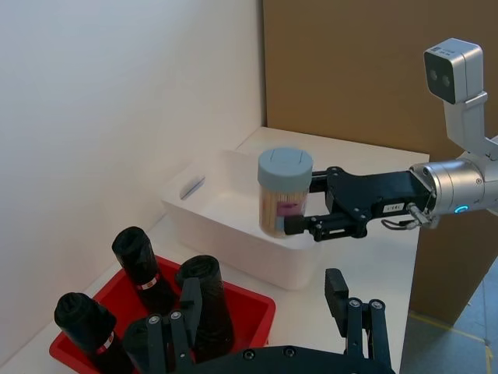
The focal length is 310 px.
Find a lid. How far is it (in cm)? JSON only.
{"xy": [284, 167], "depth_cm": 27.2}
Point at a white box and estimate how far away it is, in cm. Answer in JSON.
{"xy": [232, 234], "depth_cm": 47.3}
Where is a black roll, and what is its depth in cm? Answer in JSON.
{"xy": [82, 319], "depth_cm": 31.5}
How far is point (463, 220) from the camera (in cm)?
85.2
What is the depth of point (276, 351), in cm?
13.3
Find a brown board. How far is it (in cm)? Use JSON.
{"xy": [345, 61], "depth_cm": 79.4}
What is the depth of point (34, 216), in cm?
42.3
